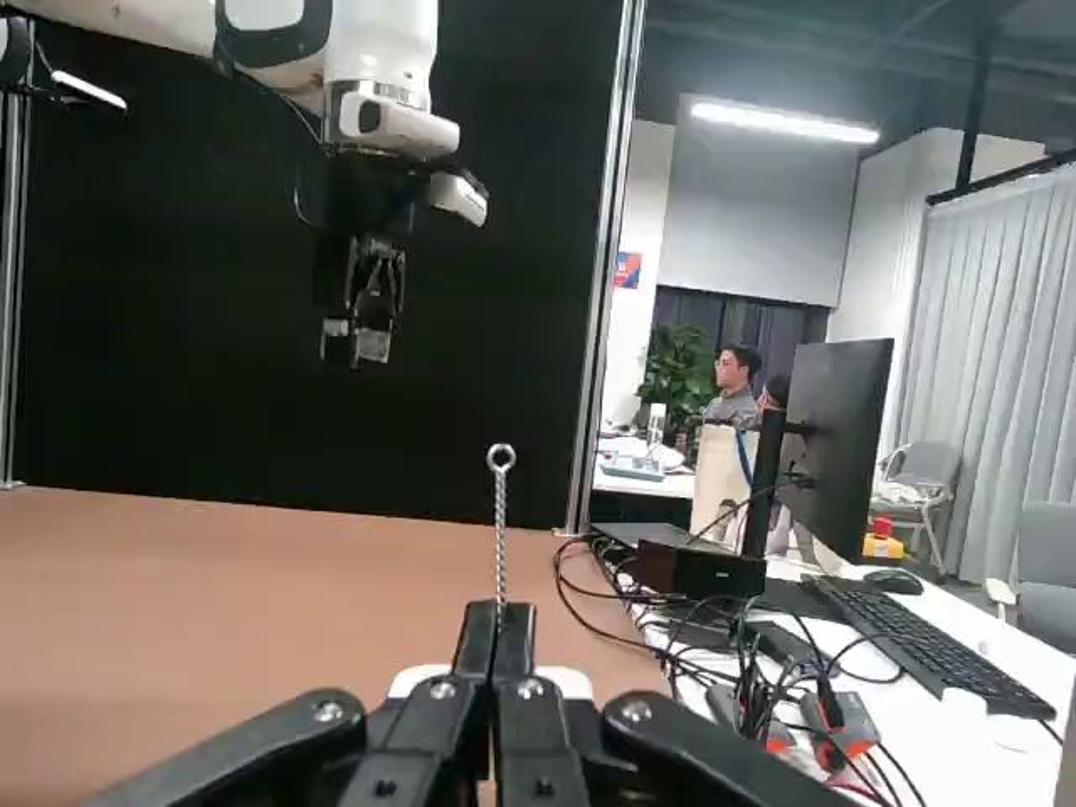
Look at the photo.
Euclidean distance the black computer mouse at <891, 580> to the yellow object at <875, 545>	19.0 cm.
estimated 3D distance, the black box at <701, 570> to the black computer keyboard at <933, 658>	32.8 cm.
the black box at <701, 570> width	8.5 cm.
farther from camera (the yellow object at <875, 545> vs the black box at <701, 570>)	The yellow object.
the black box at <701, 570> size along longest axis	21.2 cm.
